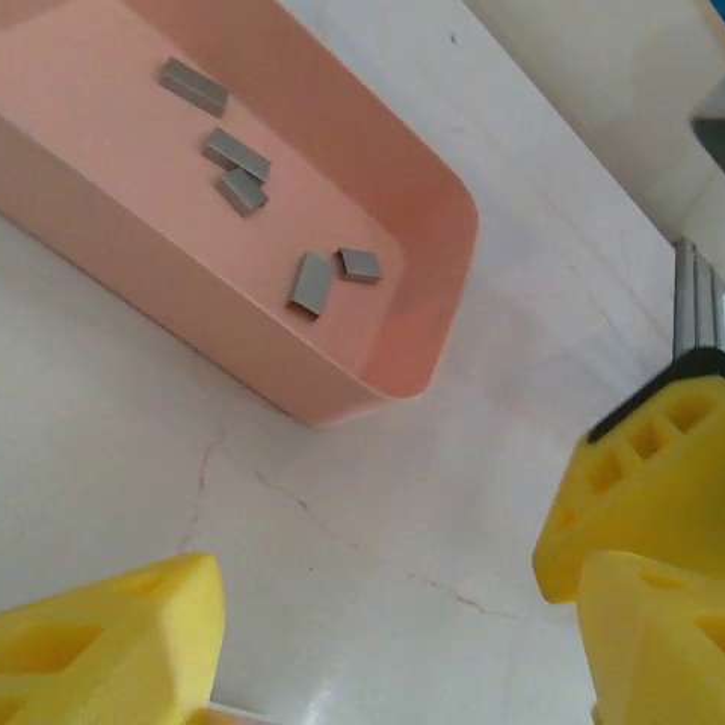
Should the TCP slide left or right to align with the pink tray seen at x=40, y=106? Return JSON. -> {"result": "left"}
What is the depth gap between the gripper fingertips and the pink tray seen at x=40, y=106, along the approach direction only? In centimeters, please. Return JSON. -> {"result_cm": 13.9}
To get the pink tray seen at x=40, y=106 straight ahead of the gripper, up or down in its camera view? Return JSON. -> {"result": "up"}
